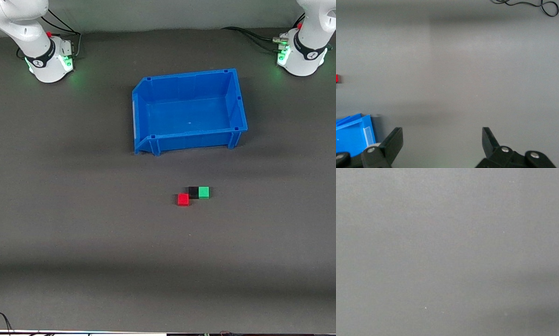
<question>What is the depth value of the surface at (x=351, y=212) (mm)? Reply in plain English.</question>
<answer>I'd say 564 mm.</answer>
<question>How far are the surface at (x=525, y=280) and the surface at (x=351, y=212) from each other (mm)? Reply in plain English.</question>
<answer>I'd say 345 mm.</answer>
<question>Distance of the surface at (x=520, y=295) from the lens (mm)? Reply in plain English.</question>
<answer>It's roughly 547 mm from the lens.</answer>
